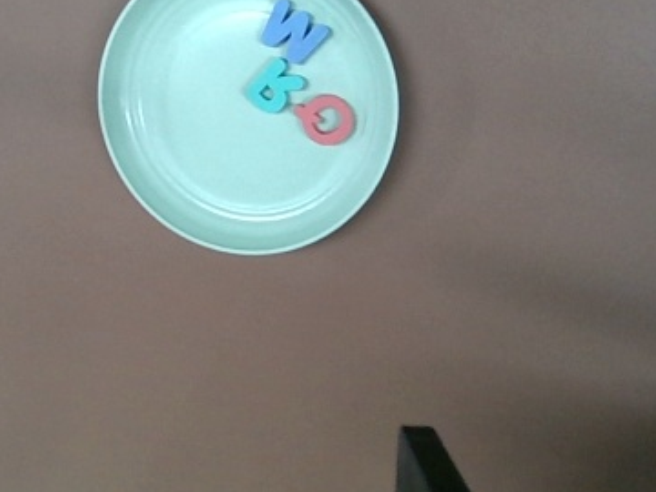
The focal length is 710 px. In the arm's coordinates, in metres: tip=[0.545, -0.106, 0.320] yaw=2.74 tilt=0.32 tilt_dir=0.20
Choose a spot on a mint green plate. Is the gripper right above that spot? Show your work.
Mint green plate: pixel (232, 175)
Going straight down, the gripper lands at: (346, 162)
Gap right in the image ≈ -0.078 m
Gap up in the image ≈ -0.014 m
Image right, in the arm's axes = (cos(yaw), sin(yaw)) = (cos(2.74), sin(2.74)) = (-0.920, 0.391)
Image up, in the arm's axes = (-sin(yaw), cos(yaw)) = (-0.391, -0.920)
Move = gap right · image right + gap up · image up = -0.078 · (-0.920, 0.391) + (-0.014) · (-0.391, -0.920) = (0.077, -0.018) m
Goal = tip + move = (0.545, -0.106) + (0.077, -0.018) = (0.622, -0.124) m
Length of the move = √(0.077² + (-0.018)²) = 0.079 m
Lined up (within 0.02 m)? 0.079 ≥ 0.02, so no
